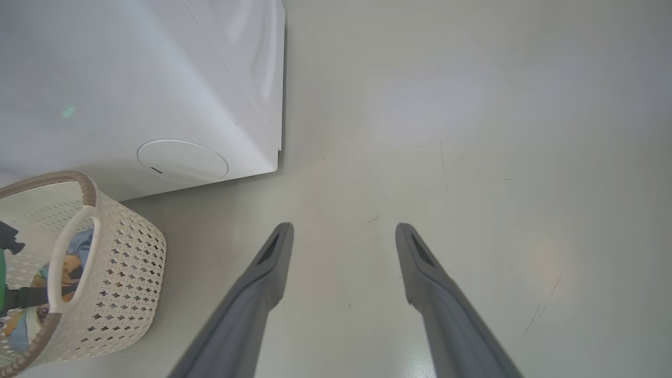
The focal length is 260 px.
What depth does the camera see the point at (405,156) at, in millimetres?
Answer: around 361mm
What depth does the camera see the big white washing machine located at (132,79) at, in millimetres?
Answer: around 216mm
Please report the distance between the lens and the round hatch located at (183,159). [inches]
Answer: around 13.1in
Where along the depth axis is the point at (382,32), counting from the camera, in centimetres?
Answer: around 48.5cm
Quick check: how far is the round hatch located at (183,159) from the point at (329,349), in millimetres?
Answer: around 294mm
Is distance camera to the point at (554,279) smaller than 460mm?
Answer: yes
